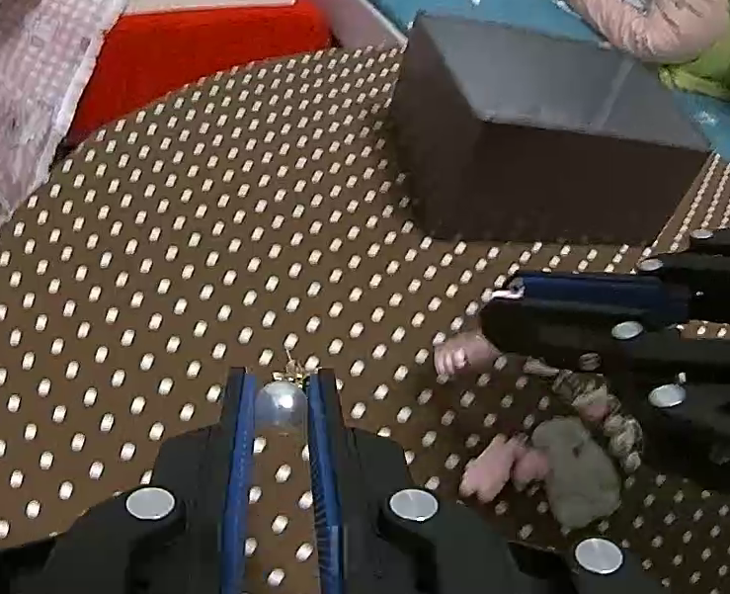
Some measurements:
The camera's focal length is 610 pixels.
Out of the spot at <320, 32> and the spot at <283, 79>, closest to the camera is the spot at <283, 79>.
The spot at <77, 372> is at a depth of 18.7 cm.
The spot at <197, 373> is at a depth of 20.2 cm.
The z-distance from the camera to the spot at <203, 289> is 22.5 cm.
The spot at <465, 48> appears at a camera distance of 25.8 cm.
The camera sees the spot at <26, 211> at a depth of 22.4 cm.
